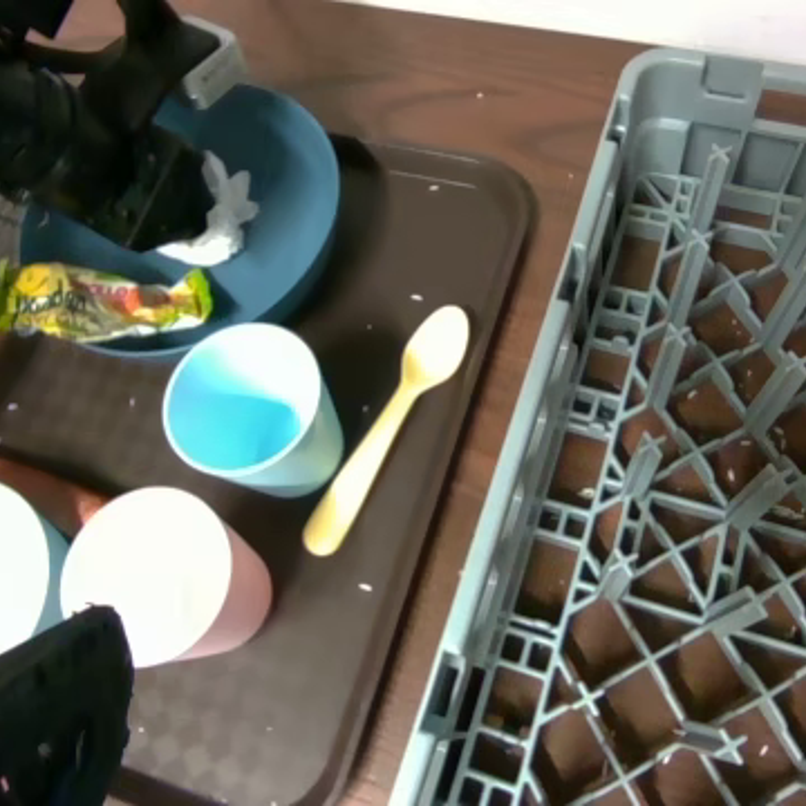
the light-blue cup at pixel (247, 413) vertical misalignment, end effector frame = 9.5 cm down
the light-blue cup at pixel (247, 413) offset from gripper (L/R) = 12.0 cm left
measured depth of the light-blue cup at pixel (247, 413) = 38.3 cm
